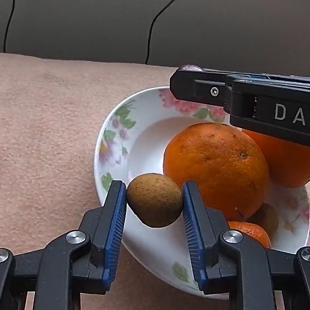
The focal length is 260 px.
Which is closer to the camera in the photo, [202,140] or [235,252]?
[235,252]

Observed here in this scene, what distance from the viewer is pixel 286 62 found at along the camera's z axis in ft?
1.852

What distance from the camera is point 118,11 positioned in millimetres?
346

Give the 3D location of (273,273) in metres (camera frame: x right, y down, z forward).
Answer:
(0.037, 0.038, 0.069)

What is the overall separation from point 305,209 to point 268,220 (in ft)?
0.166

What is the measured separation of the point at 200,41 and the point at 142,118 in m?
0.316

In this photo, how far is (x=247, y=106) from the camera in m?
0.095

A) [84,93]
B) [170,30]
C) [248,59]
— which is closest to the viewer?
[84,93]

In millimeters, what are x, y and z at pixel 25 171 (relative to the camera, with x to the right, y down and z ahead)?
(-89, 13, 164)

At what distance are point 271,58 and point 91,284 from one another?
61.4 cm

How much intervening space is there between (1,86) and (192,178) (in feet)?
0.590

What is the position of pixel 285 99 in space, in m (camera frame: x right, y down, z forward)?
(0.045, -0.018, 0.079)

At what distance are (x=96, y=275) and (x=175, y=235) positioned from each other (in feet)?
0.316

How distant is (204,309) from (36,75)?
237 millimetres

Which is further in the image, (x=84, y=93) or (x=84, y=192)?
(x=84, y=93)

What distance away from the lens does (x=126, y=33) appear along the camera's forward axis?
38.3 centimetres

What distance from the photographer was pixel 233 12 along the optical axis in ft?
1.338

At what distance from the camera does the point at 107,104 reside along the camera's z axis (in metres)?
0.228

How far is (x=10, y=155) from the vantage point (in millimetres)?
165

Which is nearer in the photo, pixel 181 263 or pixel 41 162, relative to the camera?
pixel 181 263

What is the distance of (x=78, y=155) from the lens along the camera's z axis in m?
0.186

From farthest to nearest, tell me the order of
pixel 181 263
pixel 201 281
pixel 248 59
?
pixel 248 59 → pixel 181 263 → pixel 201 281

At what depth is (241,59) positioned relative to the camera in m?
0.511
